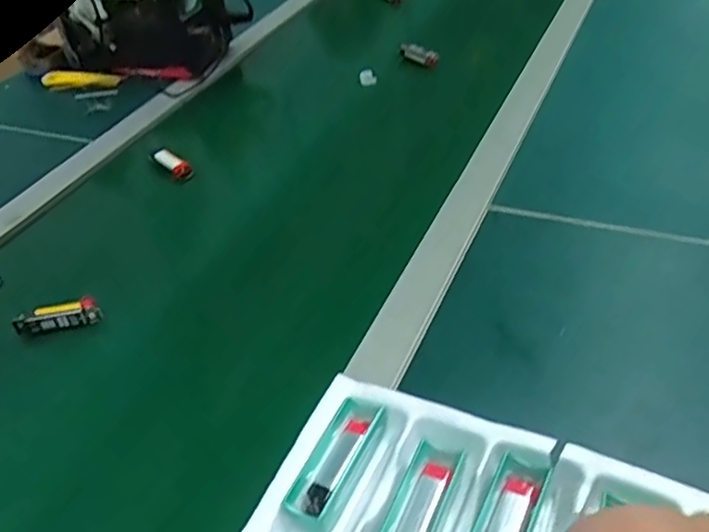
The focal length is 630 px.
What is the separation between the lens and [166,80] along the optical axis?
33.09 inches

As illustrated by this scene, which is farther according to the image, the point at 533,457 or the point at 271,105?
the point at 271,105

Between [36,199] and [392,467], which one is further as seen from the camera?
[36,199]

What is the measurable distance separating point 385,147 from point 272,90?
0.199 m

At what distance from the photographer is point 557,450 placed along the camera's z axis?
0.349 meters

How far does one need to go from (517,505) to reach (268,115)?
765 mm

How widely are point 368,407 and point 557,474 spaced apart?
118 mm

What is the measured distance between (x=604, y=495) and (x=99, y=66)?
0.810 m

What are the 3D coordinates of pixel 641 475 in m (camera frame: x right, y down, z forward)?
(0.152, 0.110, 0.332)

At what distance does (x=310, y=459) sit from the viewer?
1.218 feet

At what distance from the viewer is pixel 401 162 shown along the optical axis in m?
1.026

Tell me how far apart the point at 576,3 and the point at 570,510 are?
620mm

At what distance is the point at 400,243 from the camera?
105.1cm

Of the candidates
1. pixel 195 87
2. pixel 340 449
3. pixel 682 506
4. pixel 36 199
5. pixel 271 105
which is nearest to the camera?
pixel 682 506

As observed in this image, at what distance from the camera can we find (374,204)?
41.02 inches

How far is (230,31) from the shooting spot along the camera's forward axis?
887 mm

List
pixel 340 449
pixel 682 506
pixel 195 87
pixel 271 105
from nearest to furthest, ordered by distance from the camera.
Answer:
pixel 682 506 → pixel 340 449 → pixel 195 87 → pixel 271 105

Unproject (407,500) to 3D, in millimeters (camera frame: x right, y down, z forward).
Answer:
(29, 129, 344)

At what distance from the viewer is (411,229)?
1060 mm

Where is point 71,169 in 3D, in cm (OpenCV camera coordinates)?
(-30.6, -10.5, 68.4)

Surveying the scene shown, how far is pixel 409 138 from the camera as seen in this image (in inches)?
39.45

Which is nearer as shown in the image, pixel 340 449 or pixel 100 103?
pixel 340 449

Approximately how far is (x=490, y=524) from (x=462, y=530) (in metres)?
0.015
